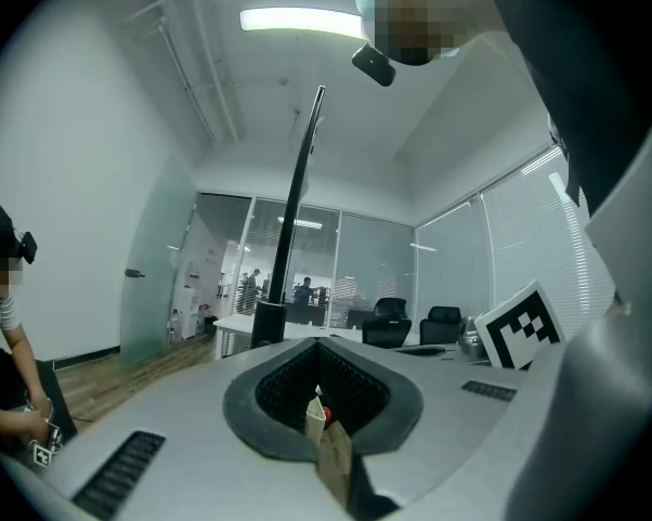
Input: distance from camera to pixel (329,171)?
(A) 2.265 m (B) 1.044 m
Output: A
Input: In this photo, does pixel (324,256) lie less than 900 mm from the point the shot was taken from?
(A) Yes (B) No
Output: B
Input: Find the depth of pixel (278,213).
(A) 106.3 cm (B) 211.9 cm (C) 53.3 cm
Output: B
